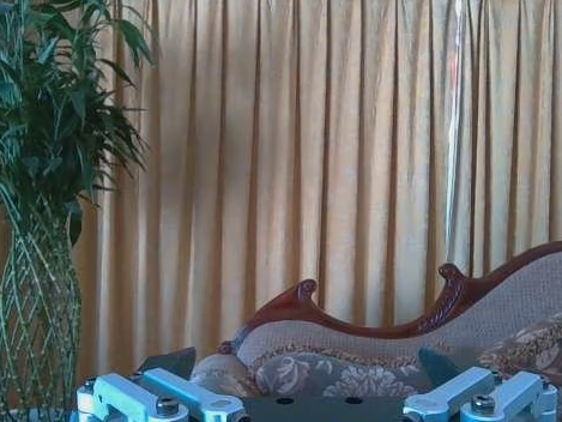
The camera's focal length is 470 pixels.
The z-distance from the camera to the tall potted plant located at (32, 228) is 68.4 in.
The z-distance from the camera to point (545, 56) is 96.5 in.
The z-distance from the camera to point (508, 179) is 95.4 in.
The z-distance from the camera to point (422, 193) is 93.4 in.
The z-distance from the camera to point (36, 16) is 69.9 in.
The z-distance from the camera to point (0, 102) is 65.4 in.
